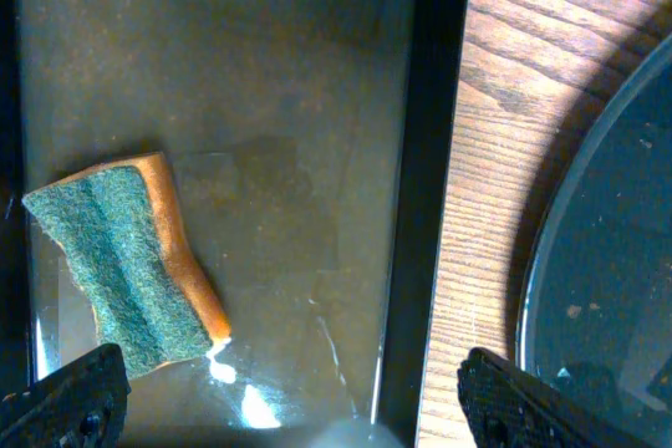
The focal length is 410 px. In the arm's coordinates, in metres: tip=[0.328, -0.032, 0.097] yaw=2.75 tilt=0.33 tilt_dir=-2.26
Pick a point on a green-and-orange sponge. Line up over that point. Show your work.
Green-and-orange sponge: at (130, 269)
Where the gripper would land: (270, 262)
Offset right in the picture ≈ -0.060 m
Offset up in the picture ≈ 0.004 m
Picture right, in the arm's axes = (cos(yaw), sin(yaw)) = (cos(2.75), sin(2.75)) = (-0.924, 0.382)
Picture up, in the arm's axes = (-sin(yaw), cos(yaw)) = (-0.382, -0.924)
Move = offset right × picture right + offset up × picture up = -0.060 × (-0.924, 0.382) + 0.004 × (-0.382, -0.924) = (0.054, -0.027) m
New position = tip + move = (0.328, -0.032) + (0.054, -0.027) = (0.382, -0.059) m
Length of the move = √(0.054² + (-0.027)²) = 0.060 m
Lined up to begin with (within 0.02 m)? 0.060 ≥ 0.02, so no
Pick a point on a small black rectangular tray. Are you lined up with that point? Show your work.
Small black rectangular tray: at (428, 187)
Where the gripper would land: (270, 262)
Offset right in the picture ≈ 0.065 m
Offset up in the picture ≈ 0.039 m
Picture right, in the arm's axes = (cos(yaw), sin(yaw)) = (cos(2.75), sin(2.75)) = (-0.924, 0.382)
Picture up, in the arm's axes = (-sin(yaw), cos(yaw)) = (-0.382, -0.924)
Move = offset right × picture right + offset up × picture up = 0.065 × (-0.924, 0.382) + 0.039 × (-0.382, -0.924) = (-0.075, -0.011) m
New position = tip + move = (0.328, -0.032) + (-0.075, -0.011) = (0.253, -0.043) m
Length of the move = √((-0.075)² + (-0.011)²) = 0.076 m
Lined up (within 0.02 m)? 0.076 ≥ 0.02, so no
